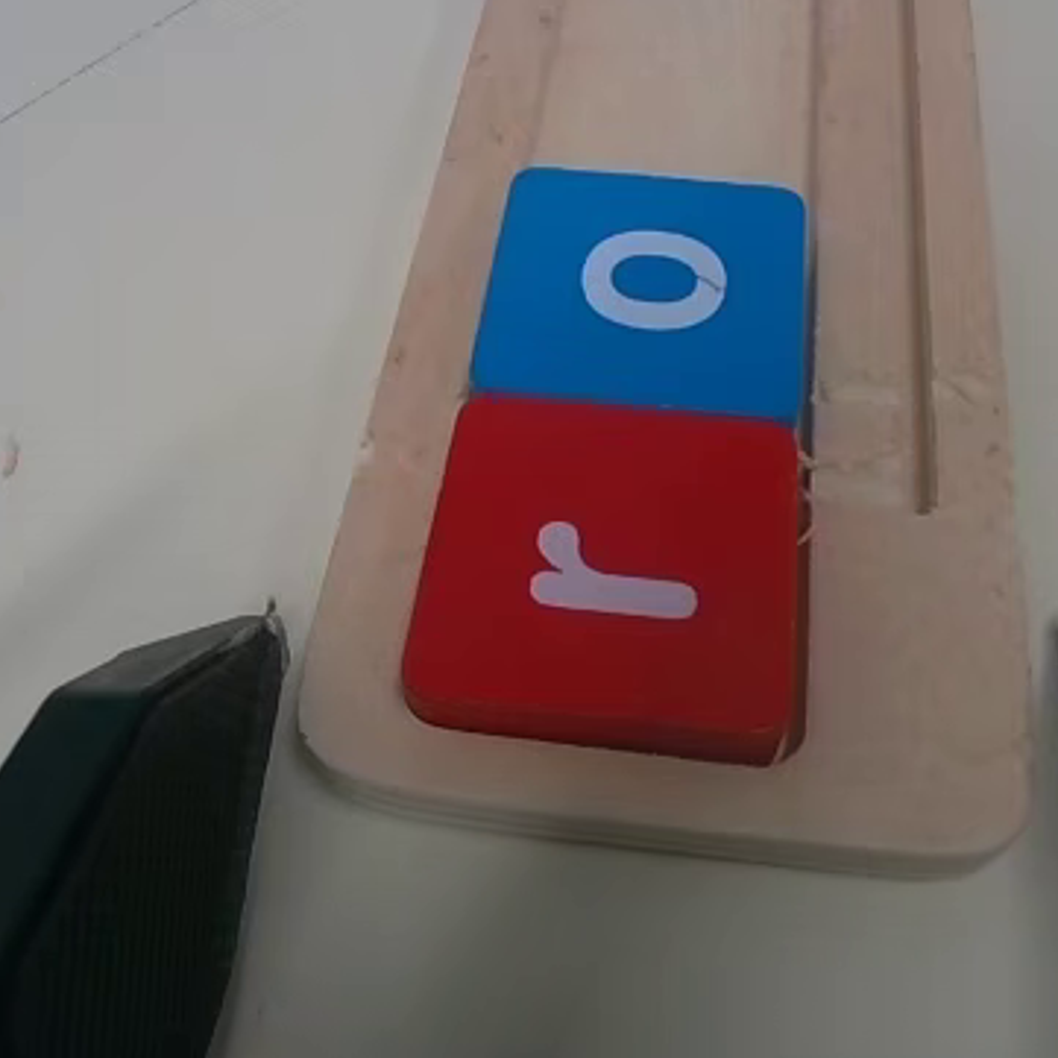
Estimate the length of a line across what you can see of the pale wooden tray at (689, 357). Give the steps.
Actual span ≈ 6.0 cm
Endpoints: (388, 357), (997, 357)
Span in pixels = 997 − 388 = 609 px
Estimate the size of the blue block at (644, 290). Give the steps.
Actual span ≈ 2.9 cm
Endpoints: (493, 274), (805, 307)
Span in pixels = √((805 − 493)² + (307 − 274)²) = 314 px
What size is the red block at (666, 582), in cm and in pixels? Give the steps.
Actual span ≈ 3.0 cm
Endpoints: (425, 558), (798, 596)
Span in pixels = √((798 − 425)² + (596 − 558)²) = 375 px
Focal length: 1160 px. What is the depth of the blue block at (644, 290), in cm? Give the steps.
Depth = focal length × actual span / span in pixels = 1160 × 2.9 / 314 = 10.7 cm
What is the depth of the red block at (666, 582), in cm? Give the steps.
Depth = focal length × actual span / span in pixels = 1160 × 3.0 / 375 = 9.3 cm
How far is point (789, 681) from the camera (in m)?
0.09
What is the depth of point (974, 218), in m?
0.12
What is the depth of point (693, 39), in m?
0.14
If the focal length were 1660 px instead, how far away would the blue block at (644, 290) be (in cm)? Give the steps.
Depth = focal length × actual span / span in pixels = 1660 × 2.9 / 314 = 15.3 cm
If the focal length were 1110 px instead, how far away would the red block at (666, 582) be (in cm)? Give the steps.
Depth = focal length × actual span / span in pixels = 1110 × 3.0 / 375 = 8.9 cm
